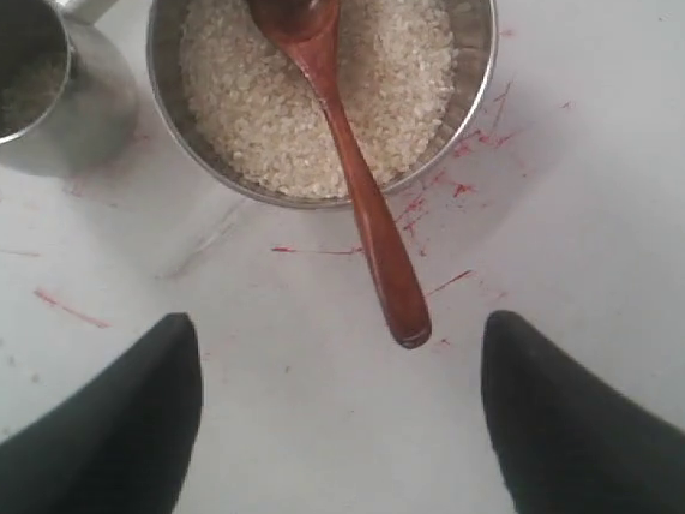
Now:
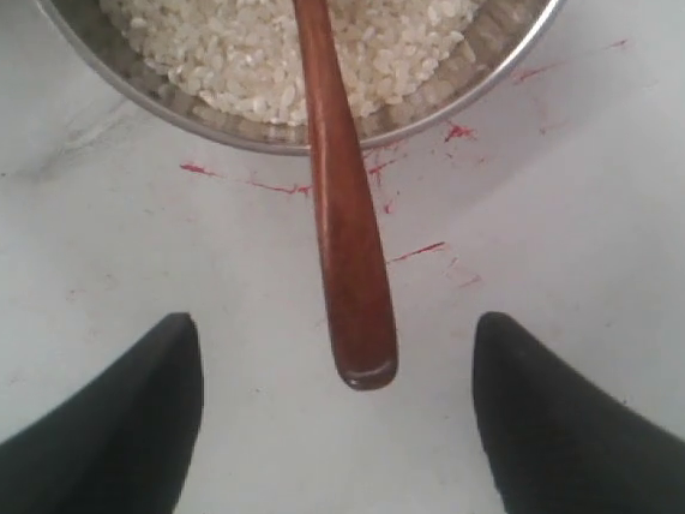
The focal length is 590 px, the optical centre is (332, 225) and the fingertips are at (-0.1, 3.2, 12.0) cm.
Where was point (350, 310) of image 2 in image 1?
[392, 292]
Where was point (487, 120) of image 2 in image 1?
[481, 176]
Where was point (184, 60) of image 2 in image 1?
[267, 171]
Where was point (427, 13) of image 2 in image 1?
[414, 112]
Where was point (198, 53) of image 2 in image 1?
[275, 165]
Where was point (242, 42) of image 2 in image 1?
[301, 153]
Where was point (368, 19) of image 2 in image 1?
[377, 123]
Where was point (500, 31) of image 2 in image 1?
[463, 111]
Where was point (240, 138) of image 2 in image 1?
[306, 203]
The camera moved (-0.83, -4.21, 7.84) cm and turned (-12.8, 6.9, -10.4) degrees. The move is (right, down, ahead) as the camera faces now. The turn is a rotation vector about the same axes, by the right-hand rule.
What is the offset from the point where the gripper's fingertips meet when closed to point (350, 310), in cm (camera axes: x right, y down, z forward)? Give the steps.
In image 1: (392, 292)
Lens distortion: small
With the camera's turn undone = (392, 292) rotated by (12.8, -6.9, 10.4) degrees = (320, 163)
Shift in y = 163 - 310 = -147 px
Pixels from centre = 163 - 225 = -62 px
Depth = (focal length · move down - pixels from centre · move ahead) / shift = (590 · (-4.21) - (-62) · 7.84) / (-147) = (-2483.9 - (-486.08)) / (-147) = -1997.82 / (-147) = 13.6 cm
Right of the camera = (x - centre x) · depth / focal length = (350 - 332) · 13.6 / 590 = 0.4 cm
Down from the camera = (y - centre y) · depth / focal length = (310 - 225) · 13.6 / 590 = 2.0 cm
From the fingertips = (right, down, depth) - fingertips = (0.4, 2.0, 13.6) - (-0.1, 3.2, 12.0) = (0.5, -1.2, 1.6) cm
Would the fingertips close on that exact spot? no
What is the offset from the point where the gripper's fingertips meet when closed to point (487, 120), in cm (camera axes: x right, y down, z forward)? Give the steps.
In image 1: (481, 176)
Lens distortion: small
With the camera's turn undone = (481, 176) rotated by (12.8, -6.9, 10.4) degrees = (430, 64)
Shift in x = 430 - 487 = -57 px
Pixels from centre = 430 - 332 = 98 px
Depth = (focal length · move right - pixels from centre · move ahead) / shift = (590 · (-0.83) - 98 · 7.84) / (-57) = (-489.7 - 768.32) / (-57) = -1258.02 / (-57) = 22.1 cm
Right of the camera = (x - centre x) · depth / focal length = (487 - 332) · 22.1 / 590 = 5.8 cm
Down from the camera = (y - centre y) · depth / focal length = (120 - 225) · 22.1 / 590 = -3.9 cm
From the fingertips = (right, down, depth) - fingertips = (5.8, -3.9, 22.1) - (-0.1, 3.2, 12.0) = (5.9, -7.1, 10.1) cm
Would the fingertips close on that exact spot? no
